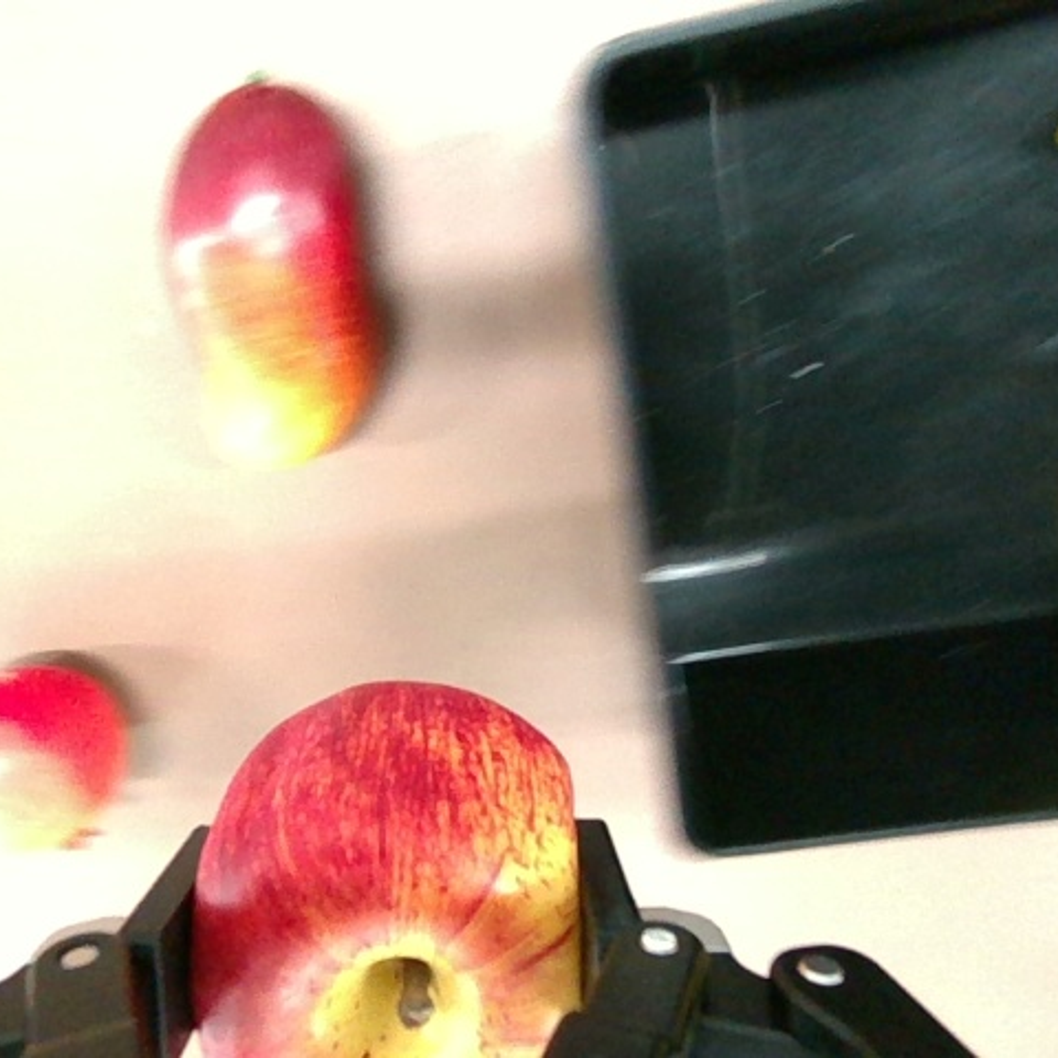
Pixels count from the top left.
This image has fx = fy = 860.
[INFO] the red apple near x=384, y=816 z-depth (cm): 12.6
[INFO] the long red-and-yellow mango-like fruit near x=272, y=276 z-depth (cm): 25.0
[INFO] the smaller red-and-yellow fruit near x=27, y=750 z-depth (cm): 33.5
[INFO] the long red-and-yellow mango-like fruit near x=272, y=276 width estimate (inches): 2.4
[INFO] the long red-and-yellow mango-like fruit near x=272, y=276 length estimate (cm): 11.2
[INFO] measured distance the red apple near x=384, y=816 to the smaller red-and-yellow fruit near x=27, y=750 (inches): 10.4
